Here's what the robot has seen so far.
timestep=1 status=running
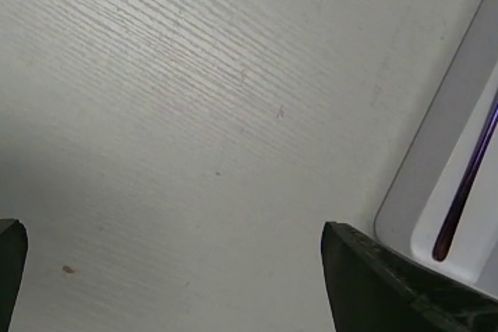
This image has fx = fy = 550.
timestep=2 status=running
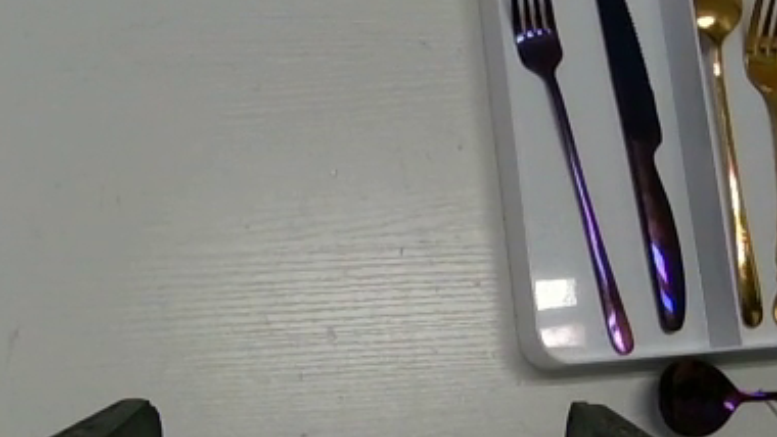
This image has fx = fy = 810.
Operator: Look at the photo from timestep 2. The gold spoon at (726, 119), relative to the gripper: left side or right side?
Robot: right
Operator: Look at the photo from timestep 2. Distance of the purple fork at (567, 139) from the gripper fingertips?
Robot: approximately 31.4cm
